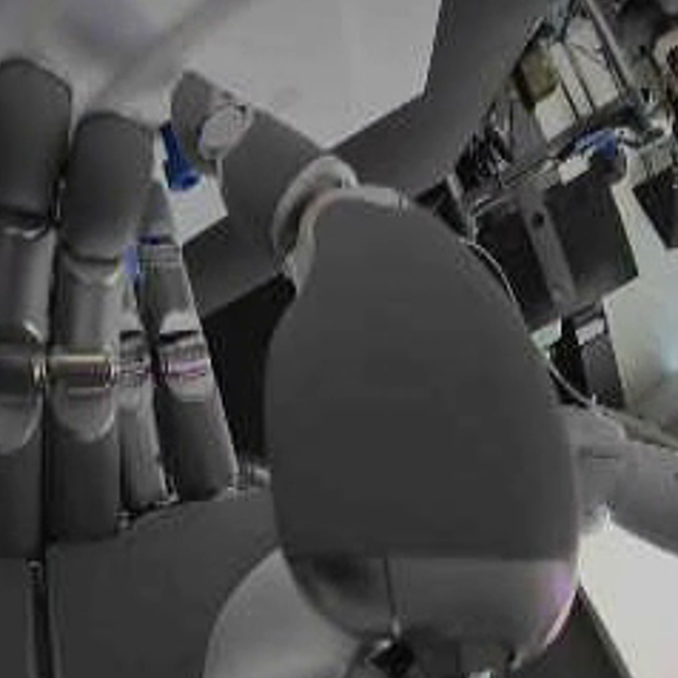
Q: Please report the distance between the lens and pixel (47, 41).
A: Roughly 0.066 m
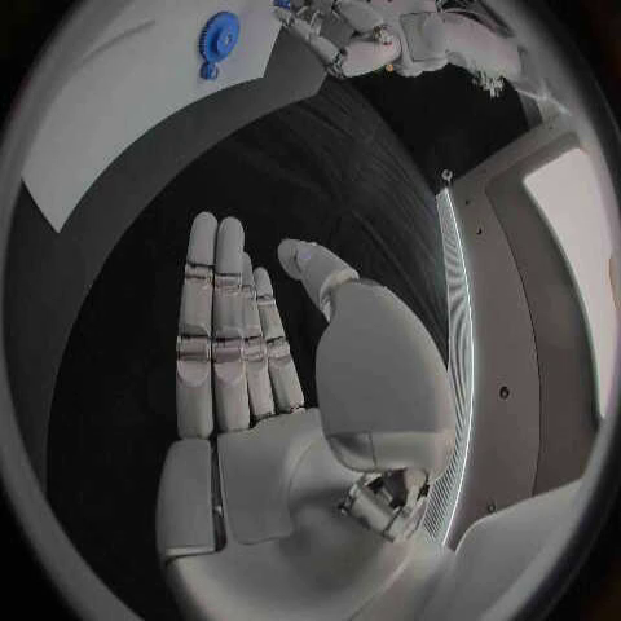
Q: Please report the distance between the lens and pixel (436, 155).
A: Roughly 1.699 m
